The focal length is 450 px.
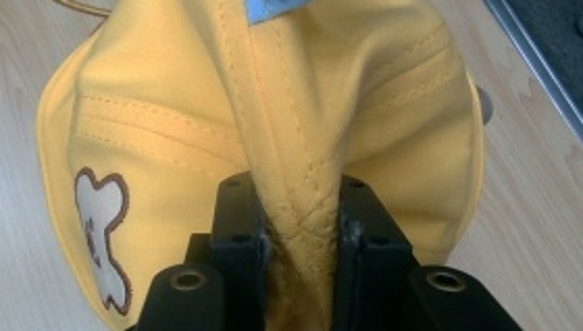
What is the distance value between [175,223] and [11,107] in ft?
1.155

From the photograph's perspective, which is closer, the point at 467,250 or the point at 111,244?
the point at 111,244

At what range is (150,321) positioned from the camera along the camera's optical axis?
0.196ft

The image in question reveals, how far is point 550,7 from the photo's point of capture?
1364 millimetres

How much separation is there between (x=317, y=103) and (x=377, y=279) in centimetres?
3.7

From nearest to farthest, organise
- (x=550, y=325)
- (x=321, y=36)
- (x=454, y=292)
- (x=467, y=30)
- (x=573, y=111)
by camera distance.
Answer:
1. (x=454, y=292)
2. (x=321, y=36)
3. (x=550, y=325)
4. (x=467, y=30)
5. (x=573, y=111)

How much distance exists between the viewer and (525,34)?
1.315 metres

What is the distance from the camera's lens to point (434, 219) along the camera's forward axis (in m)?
0.166

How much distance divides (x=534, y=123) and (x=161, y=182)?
17.94 inches

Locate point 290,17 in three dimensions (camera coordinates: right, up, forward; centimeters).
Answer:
(0.0, 2.9, 9.1)

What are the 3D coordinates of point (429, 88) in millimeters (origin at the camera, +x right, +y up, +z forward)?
(40, 22, 138)

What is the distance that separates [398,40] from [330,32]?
21mm

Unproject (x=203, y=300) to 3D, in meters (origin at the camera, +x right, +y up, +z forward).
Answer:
(-0.013, -0.020, 0.065)

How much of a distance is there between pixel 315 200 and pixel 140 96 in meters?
0.060

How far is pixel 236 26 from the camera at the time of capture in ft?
0.292

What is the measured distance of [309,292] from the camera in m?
0.094

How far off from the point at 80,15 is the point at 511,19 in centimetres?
122.6

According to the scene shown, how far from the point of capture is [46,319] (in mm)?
334

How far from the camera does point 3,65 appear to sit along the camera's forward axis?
39.4cm

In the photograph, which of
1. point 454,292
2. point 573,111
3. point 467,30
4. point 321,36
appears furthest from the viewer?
point 573,111

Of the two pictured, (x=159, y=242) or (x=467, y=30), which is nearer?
(x=159, y=242)

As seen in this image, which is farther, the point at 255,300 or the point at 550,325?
the point at 550,325

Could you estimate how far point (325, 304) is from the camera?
94 millimetres
